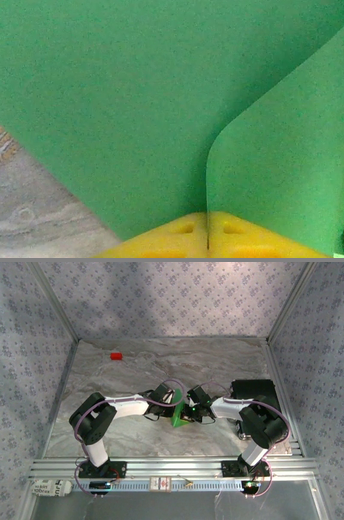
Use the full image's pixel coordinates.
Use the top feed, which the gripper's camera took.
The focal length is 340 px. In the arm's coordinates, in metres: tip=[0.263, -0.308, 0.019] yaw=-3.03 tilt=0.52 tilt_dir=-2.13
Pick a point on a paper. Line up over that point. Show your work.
Paper: at (121, 27)
Going straight down, the gripper lands at: (204, 229)
Offset right in the image: about -0.022 m
Offset up in the image: about 0.054 m
Image right, in the arm's axes = (cos(yaw), sin(yaw)) = (cos(-3.03), sin(-3.03)) = (-0.994, -0.111)
Image up, in the arm's axes = (-sin(yaw), cos(yaw)) = (0.111, -0.994)
Move = offset right * image right + offset up * image up = -0.022 * (-0.994, -0.111) + 0.054 * (0.111, -0.994) = (0.028, -0.051) m
Goal = tip + move = (0.263, -0.308) + (0.028, -0.051) = (0.291, -0.359) m
Length of the move = sqrt(0.028^2 + (-0.051)^2) = 0.058 m
Lined up to begin with (within 0.02 m)? 0.058 >= 0.02, so no
